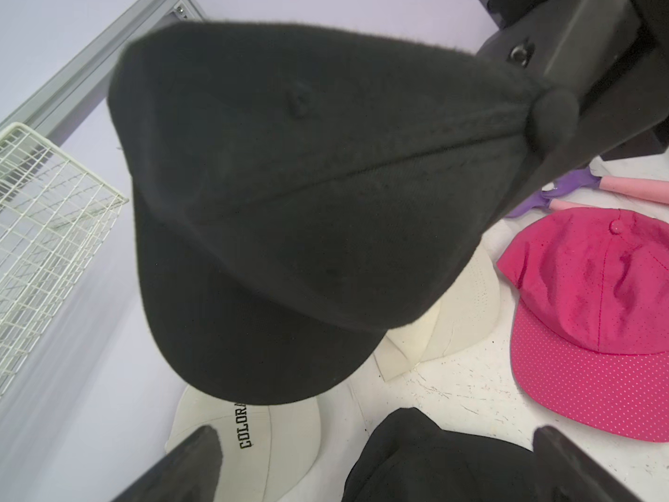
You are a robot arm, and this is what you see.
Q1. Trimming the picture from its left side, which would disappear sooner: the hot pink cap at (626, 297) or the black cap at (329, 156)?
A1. the black cap

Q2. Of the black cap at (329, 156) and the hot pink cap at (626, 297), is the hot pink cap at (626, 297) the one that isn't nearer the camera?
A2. yes

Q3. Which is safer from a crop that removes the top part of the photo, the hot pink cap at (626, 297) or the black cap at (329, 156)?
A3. the hot pink cap

